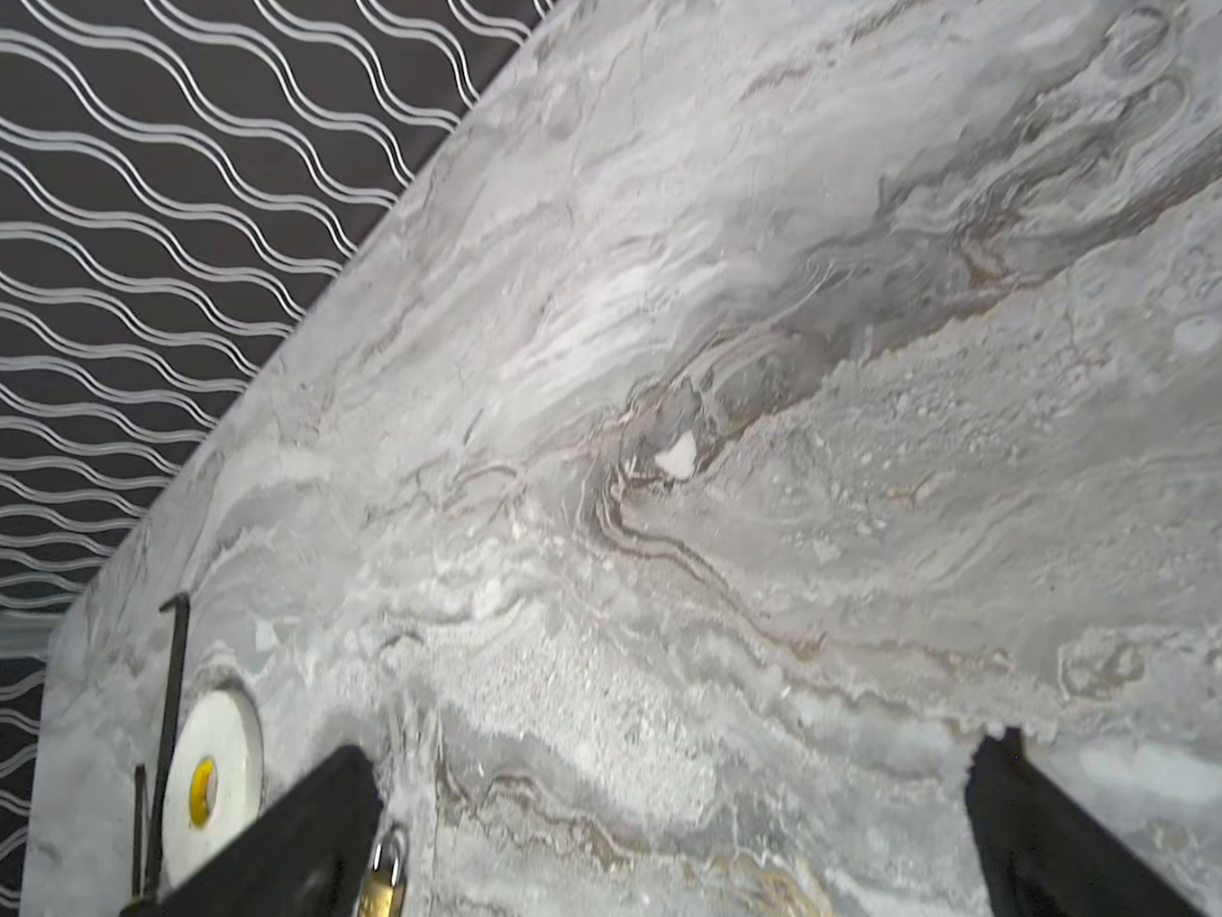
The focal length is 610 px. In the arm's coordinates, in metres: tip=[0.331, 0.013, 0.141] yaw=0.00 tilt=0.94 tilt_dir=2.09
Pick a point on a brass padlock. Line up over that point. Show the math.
Brass padlock: at (381, 894)
Spot straight below the gripper: (893, 705)
Offset right in the picture ~ -0.253 m
Offset up in the picture ~ -0.090 m
Picture right, in the arm's axes = (cos(yaw), sin(yaw)) = (cos(0.00), sin(0.00)) = (1.000, 0.000)
Picture up, in the arm's axes = (-sin(yaw), cos(yaw)) = (0.000, 1.000)
Move = offset right * picture right + offset up * picture up = -0.253 * (1.000, 0.000) + (-0.090) * (0.000, 1.000) = (-0.253, -0.090) m
Goal = tip + move = (0.331, 0.013) + (-0.253, -0.090) = (0.078, -0.077) m
Length of the move = sqrt((-0.253)**2 + (-0.090)**2) = 0.269 m
Lined up before the move (within 0.02 m)? 0.269 >= 0.02, so no
